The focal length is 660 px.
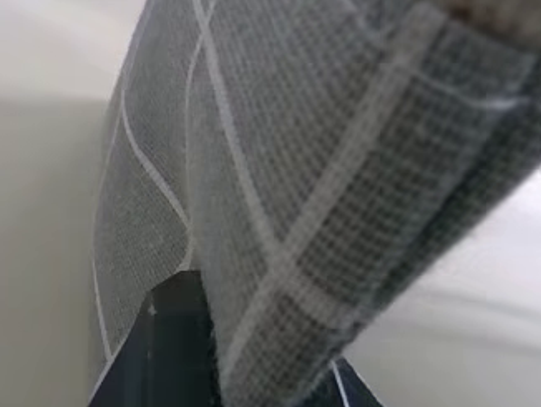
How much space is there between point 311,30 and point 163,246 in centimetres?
4.9

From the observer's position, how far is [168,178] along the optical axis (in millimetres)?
105

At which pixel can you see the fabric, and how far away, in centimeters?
(332, 135), 6.0 centimeters

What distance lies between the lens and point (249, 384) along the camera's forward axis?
0.062 metres

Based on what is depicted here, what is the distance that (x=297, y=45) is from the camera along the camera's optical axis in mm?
67

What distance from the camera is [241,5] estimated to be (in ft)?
0.267

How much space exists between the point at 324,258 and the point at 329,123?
0.48 inches

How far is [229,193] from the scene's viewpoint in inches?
2.78

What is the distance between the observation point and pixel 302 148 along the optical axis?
62mm

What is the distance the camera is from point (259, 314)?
6.2 centimetres

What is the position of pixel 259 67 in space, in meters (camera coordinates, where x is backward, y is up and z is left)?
(-0.072, 0.015, 0.001)

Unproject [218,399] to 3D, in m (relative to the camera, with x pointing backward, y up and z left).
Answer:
(-0.062, -0.019, 0.005)

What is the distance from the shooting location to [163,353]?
65 millimetres
